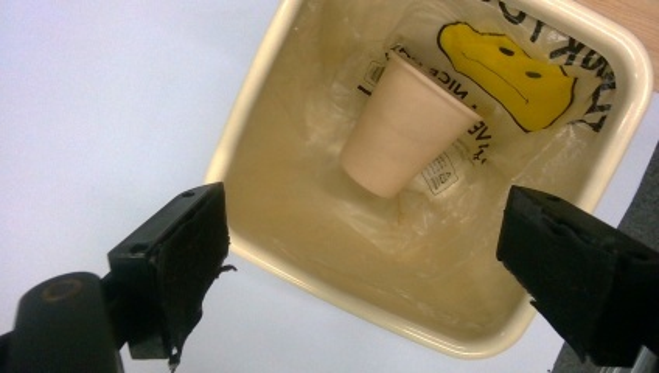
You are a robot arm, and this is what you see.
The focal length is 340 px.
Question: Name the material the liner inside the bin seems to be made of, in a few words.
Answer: Thin, clear plastic

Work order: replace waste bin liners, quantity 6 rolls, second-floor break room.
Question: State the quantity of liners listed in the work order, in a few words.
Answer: 6 rolls

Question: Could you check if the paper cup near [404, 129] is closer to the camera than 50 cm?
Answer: Yes

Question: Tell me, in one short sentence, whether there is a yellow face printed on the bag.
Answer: Yes, a yellow face is printed on the bag.

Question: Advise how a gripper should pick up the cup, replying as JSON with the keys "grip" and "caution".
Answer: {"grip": "close gently around the sides", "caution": "avoid crushing the thin walls or snagging the liner"}

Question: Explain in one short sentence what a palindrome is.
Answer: A palindrome is a word or phrase that reads the same forwards and backwards.

